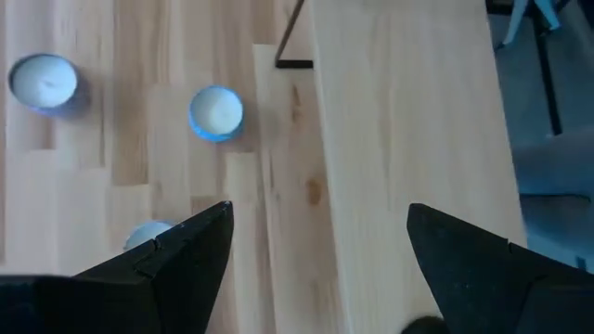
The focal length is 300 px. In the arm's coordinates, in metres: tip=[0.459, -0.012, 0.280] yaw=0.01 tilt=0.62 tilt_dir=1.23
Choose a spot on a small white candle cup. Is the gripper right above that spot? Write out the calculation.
Small white candle cup: at (215, 112)
Going straight down, the gripper lands at: (254, 235)
Gap right in the picture ≈ -0.053 m
Gap up in the picture ≈ 0.138 m
Picture right, in the arm's axes = (cos(yaw), sin(yaw)) = (cos(0.01), sin(0.01)) = (1.000, 0.010)
Picture up, in the arm's axes = (-sin(yaw), cos(yaw)) = (-0.010, 1.000)
Move = gap right × picture right + gap up × picture up = -0.053 × (1.000, 0.010) + 0.138 × (-0.010, 1.000) = (-0.054, 0.137) m
Goal = tip + move = (0.459, -0.012) + (-0.054, 0.137) = (0.405, 0.125) m
Distance to move = √((-0.054)² + 0.137²) = 0.147 m
Lined up (within 0.02 m)? 0.147 ≥ 0.02, so no
